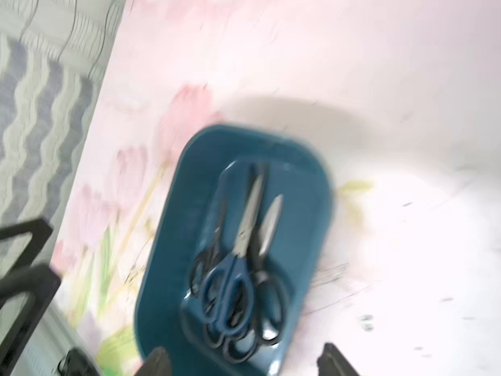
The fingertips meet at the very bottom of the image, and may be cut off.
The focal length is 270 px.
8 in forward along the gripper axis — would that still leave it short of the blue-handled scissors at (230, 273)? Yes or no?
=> No
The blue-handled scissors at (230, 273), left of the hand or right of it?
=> Left
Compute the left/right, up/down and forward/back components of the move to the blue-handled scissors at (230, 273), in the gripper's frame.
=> Left by 0.5 in, then down by 3.9 in, then forward by 6.4 in
